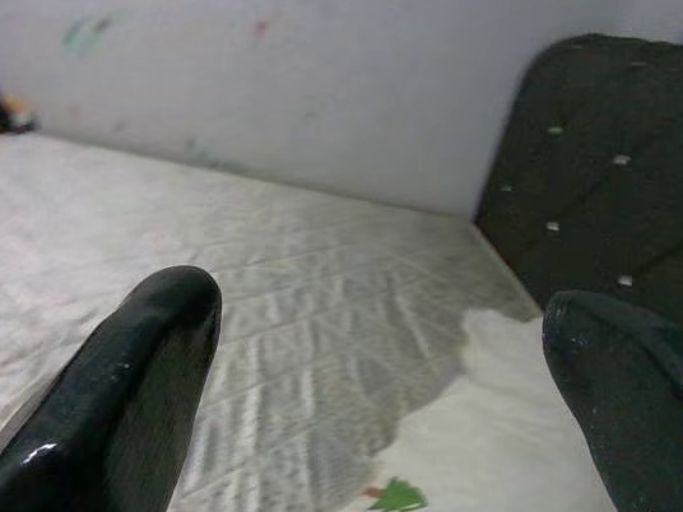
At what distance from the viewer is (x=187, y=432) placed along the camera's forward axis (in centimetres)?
8.8

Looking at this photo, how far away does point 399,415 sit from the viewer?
73.0 centimetres

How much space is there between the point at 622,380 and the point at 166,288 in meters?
0.07

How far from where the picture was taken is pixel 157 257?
3.162 ft

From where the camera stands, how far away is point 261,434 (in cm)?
63.9

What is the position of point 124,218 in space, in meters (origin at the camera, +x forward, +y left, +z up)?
(1.079, 0.448, 0.077)

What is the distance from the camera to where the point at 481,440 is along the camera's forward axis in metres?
0.50

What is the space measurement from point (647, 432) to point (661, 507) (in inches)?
0.40

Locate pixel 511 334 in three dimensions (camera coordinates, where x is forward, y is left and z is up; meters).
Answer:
(0.733, -0.244, -0.112)

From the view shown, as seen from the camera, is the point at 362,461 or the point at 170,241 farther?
the point at 170,241

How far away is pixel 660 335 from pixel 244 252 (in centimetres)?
101.9

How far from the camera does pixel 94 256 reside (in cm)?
92.2

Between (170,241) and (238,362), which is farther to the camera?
(170,241)

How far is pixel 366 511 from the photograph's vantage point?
0.44 m

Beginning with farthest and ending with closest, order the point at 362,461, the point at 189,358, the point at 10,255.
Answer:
the point at 10,255
the point at 362,461
the point at 189,358

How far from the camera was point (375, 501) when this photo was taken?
17.61 inches

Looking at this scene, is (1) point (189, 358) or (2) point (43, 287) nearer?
(1) point (189, 358)

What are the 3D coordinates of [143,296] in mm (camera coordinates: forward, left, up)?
(85, 32, -7)

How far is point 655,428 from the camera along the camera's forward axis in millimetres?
69

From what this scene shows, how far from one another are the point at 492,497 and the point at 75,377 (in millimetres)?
448

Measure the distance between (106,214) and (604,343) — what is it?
1125 mm

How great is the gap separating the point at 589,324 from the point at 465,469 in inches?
16.80

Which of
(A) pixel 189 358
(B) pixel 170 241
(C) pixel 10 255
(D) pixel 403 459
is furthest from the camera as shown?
(B) pixel 170 241
